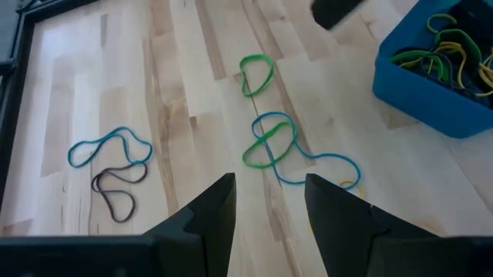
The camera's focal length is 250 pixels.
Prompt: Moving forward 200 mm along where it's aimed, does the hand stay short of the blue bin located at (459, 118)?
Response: no

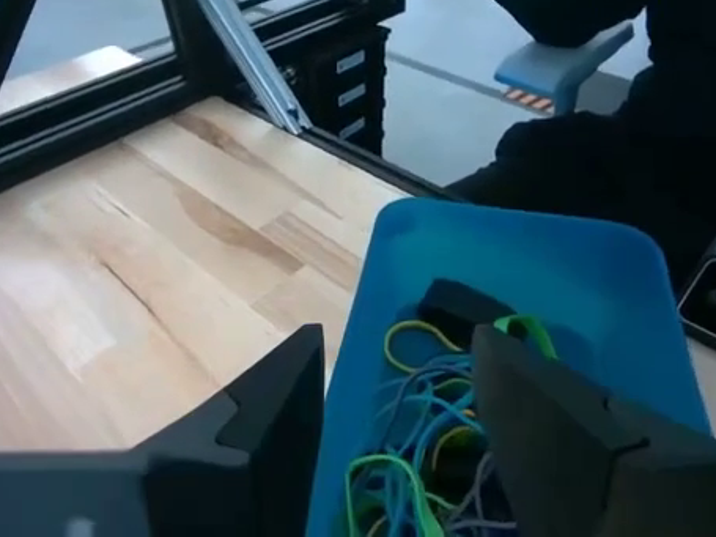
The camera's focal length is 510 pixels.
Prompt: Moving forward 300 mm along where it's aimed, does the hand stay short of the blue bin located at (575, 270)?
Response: no

